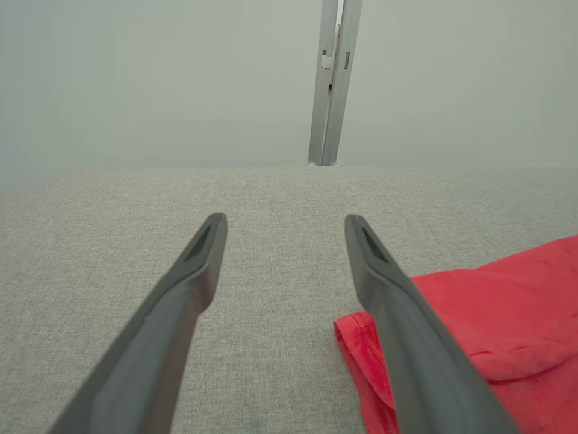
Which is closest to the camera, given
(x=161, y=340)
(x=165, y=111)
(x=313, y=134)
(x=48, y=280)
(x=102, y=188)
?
(x=161, y=340)

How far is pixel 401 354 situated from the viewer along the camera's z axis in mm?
69

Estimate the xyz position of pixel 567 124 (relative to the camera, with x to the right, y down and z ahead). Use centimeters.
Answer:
(75.5, -25.0, 78.4)

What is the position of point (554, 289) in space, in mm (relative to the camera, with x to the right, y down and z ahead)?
(211, 58, 236)

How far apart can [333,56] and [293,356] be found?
628mm

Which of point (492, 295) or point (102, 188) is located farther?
point (102, 188)

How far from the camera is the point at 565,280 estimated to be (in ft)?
0.793

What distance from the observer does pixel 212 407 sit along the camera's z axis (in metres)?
0.168

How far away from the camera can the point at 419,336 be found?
0.067m

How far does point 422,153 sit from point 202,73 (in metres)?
0.587

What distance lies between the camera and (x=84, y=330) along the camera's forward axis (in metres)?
0.198

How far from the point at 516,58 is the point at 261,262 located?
2.656 feet

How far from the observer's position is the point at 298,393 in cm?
17.7

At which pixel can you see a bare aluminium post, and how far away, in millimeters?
(338, 87), 669 millimeters

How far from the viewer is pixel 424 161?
2.634ft

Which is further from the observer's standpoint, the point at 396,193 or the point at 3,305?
the point at 396,193

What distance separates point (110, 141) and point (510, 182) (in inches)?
31.58

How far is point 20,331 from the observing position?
19.3 centimetres
